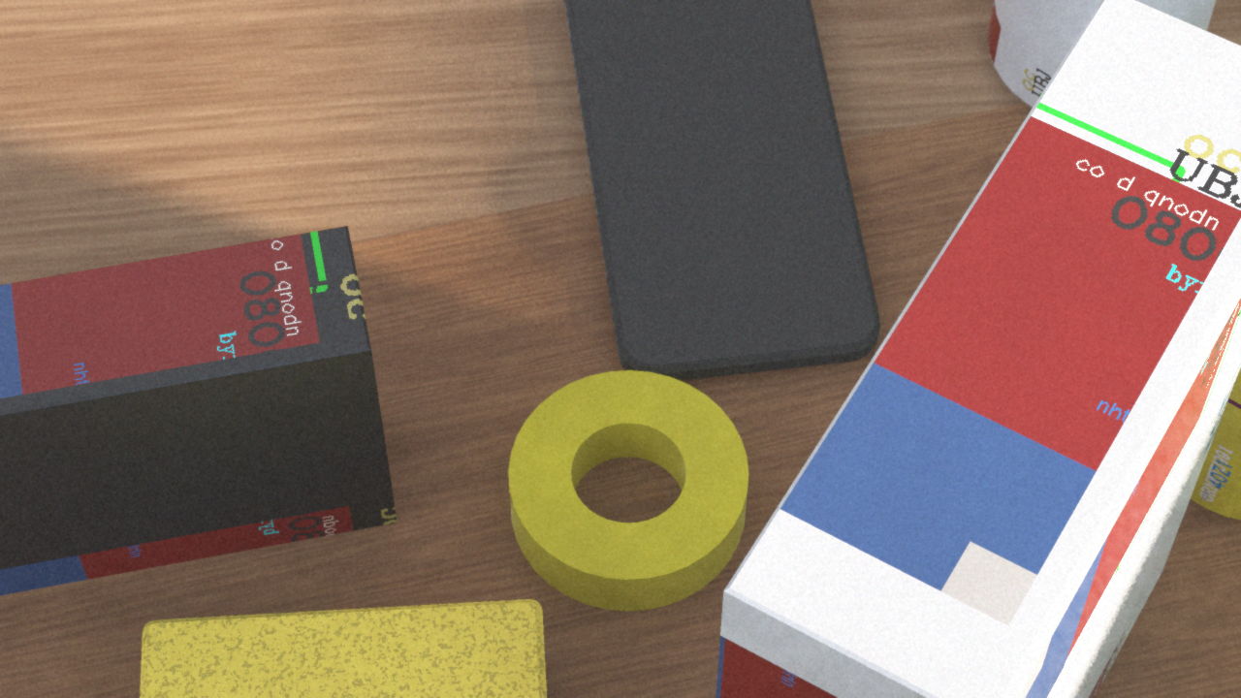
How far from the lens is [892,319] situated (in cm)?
77.2

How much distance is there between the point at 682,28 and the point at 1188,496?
23.7 cm

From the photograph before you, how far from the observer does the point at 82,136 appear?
809mm

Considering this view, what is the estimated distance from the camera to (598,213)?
30.86 inches

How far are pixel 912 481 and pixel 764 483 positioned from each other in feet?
0.824

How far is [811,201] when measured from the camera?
78.5cm

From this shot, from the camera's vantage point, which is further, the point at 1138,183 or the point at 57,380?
the point at 57,380

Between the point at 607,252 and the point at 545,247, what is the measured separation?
0.021 meters

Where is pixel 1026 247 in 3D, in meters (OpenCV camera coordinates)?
(0.081, -0.020, 0.520)

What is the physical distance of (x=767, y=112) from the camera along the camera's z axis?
80.3 cm

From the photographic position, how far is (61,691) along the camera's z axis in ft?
2.319

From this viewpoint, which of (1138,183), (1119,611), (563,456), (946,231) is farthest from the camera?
(946,231)

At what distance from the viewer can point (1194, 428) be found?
588mm

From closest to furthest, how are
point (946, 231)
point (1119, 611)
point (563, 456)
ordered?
1. point (1119, 611)
2. point (563, 456)
3. point (946, 231)

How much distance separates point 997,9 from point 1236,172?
0.281 metres

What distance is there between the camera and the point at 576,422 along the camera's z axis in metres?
0.730

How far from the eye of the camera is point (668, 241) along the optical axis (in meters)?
0.777

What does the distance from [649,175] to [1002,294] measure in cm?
28.7

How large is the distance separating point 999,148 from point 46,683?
0.329 meters

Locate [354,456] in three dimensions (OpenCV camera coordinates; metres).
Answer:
(-0.072, 0.029, 0.698)

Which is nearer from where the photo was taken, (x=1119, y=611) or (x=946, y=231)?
(x=1119, y=611)

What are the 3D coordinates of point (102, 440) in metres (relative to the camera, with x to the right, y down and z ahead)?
(-0.133, 0.024, 0.666)

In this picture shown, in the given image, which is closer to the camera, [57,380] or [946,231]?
[57,380]
